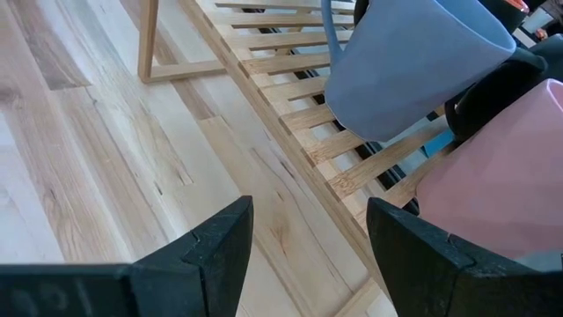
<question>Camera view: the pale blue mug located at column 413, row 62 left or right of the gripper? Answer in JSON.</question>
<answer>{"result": "right"}</answer>
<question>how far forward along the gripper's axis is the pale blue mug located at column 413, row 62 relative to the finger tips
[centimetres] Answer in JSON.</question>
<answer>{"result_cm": 8.5}</answer>
